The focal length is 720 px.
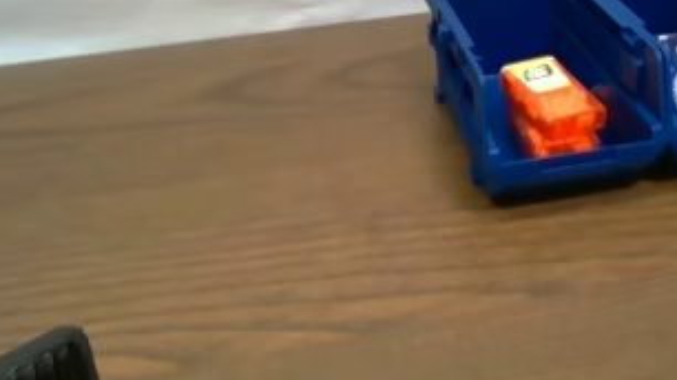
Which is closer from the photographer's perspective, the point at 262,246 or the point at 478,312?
the point at 478,312

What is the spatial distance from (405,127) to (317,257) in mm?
131

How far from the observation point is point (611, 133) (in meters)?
0.397

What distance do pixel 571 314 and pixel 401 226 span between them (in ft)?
0.345

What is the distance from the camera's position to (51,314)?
37.0 cm

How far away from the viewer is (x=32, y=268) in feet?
1.315

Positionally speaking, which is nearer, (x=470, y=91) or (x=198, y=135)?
(x=470, y=91)

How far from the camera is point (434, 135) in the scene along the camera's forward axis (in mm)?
456

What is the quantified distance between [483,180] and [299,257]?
4.13 inches

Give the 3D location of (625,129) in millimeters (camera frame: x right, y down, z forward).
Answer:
(161, -33, 384)

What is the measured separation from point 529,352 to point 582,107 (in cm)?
14.4

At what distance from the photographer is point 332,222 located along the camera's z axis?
400mm

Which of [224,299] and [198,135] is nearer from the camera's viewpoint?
[224,299]

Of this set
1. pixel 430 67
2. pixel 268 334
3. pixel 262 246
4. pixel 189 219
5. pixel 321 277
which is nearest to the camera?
pixel 268 334

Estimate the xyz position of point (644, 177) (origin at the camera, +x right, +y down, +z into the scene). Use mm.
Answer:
(176, -6, 394)

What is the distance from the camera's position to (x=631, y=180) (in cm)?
39.4

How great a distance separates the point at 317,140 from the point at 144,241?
126mm

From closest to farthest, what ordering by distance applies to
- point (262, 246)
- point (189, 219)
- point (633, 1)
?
point (262, 246) → point (189, 219) → point (633, 1)

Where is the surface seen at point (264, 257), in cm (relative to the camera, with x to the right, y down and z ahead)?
(-3.7, 3.4, 38.5)

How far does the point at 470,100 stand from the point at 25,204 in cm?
26.8

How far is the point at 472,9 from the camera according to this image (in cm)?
47.3

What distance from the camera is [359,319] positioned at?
34.1 cm

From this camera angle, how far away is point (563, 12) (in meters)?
0.455
